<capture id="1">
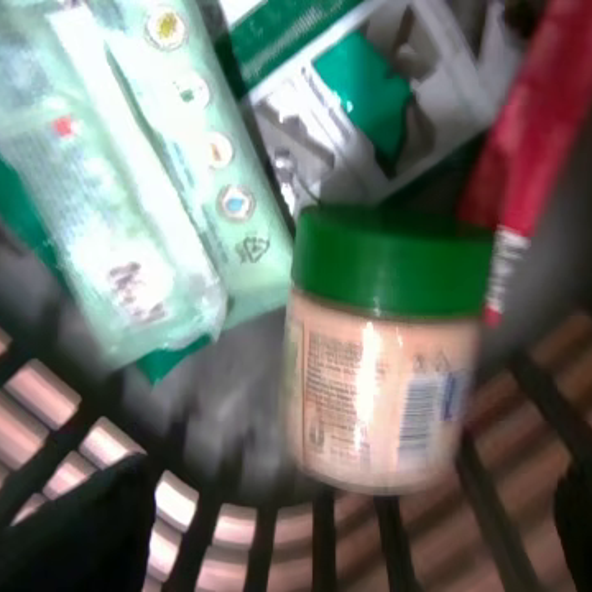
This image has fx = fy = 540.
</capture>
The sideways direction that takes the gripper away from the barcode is left.
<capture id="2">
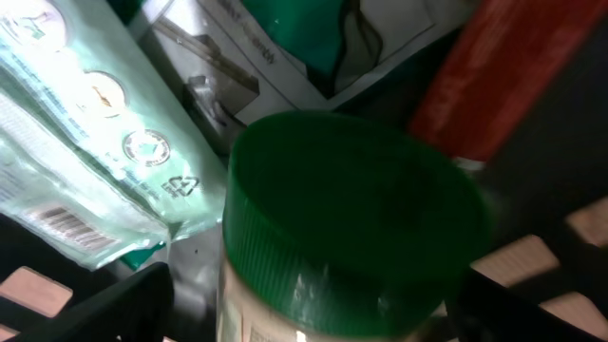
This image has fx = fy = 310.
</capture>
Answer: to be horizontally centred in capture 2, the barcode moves right.
